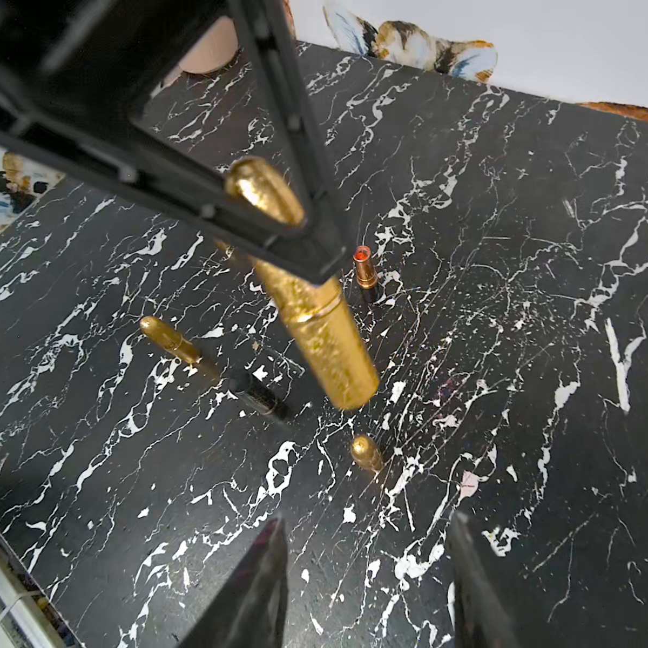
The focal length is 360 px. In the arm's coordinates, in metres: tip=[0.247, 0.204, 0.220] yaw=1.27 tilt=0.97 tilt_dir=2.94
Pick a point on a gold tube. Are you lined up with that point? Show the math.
Gold tube: at (316, 316)
Going straight down, the gripper lands at: (410, 538)
Error right in the picture ~ -0.013 m
Error up in the picture ~ 0.049 m
Picture right, in the arm's axes = (cos(yaw), sin(yaw)) = (cos(1.27), sin(1.27)) = (0.296, 0.955)
Picture up, in the arm's axes = (-sin(yaw), cos(yaw)) = (-0.955, 0.296)
Move = error right * picture right + error up * picture up = -0.013 * (0.296, 0.955) + 0.049 * (-0.955, 0.296) = (-0.051, 0.002) m
Target = tip + move = (0.247, 0.204) + (-0.051, 0.002) = (0.196, 0.206) m
Distance to move = sqrt((-0.051)**2 + 0.002**2) = 0.051 m
Lined up (within 0.02 m)? 0.051 >= 0.02, so no
